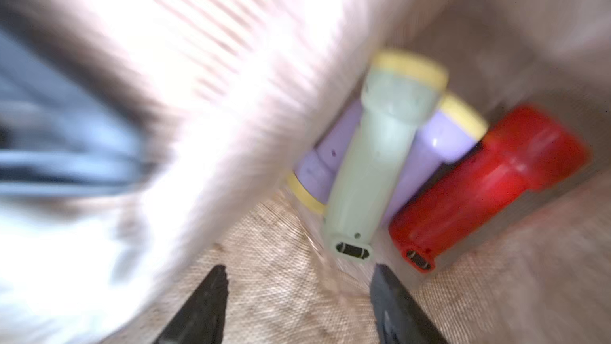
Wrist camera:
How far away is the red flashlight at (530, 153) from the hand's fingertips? 6.0 in.
